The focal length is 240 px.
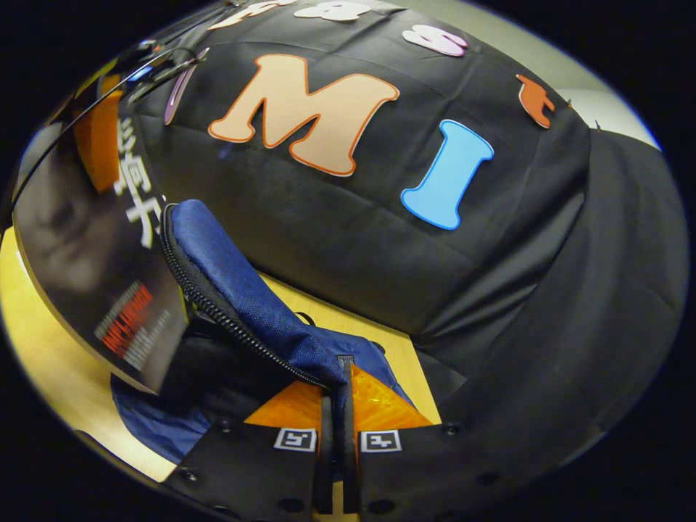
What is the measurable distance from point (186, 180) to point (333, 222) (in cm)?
44.0

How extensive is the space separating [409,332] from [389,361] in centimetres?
17.3

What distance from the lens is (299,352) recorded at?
10.7 cm

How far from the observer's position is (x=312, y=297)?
61.4 centimetres

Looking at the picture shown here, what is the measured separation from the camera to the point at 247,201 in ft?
1.69

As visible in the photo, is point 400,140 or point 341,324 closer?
point 400,140

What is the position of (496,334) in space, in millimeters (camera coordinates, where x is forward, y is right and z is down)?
(659, 531, 291)

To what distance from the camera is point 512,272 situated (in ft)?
1.97

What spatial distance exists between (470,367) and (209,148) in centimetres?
113.6

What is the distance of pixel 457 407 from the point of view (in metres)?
0.65

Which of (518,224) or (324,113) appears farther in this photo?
(518,224)

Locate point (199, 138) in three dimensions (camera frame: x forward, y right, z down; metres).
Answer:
(0.436, -0.393, -0.373)

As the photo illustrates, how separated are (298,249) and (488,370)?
80.7cm

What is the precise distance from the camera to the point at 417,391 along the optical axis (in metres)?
0.43

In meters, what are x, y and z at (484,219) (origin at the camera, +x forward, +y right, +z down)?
(0.537, 0.368, -0.130)

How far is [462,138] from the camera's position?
0.45 meters

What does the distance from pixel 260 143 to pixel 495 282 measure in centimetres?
77.8

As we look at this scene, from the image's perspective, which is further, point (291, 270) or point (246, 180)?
point (291, 270)

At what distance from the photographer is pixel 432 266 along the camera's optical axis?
1.884ft

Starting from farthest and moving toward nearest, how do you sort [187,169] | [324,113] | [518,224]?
[518,224], [187,169], [324,113]

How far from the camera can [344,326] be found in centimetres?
56.2

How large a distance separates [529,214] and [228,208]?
86.8 centimetres

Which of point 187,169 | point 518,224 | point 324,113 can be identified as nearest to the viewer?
point 324,113
